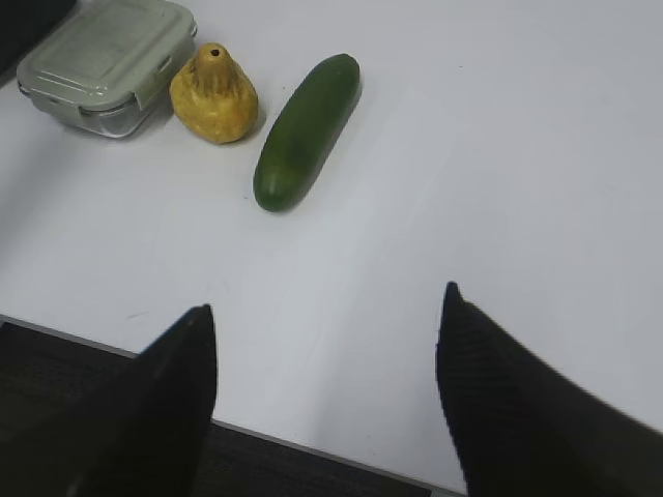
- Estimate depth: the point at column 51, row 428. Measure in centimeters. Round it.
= 7
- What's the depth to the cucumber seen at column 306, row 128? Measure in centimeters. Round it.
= 41
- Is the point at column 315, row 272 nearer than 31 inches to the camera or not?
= Yes.
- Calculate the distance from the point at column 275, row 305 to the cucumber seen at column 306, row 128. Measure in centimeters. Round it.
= 15
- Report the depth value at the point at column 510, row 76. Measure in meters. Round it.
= 0.51
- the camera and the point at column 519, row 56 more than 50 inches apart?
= No.
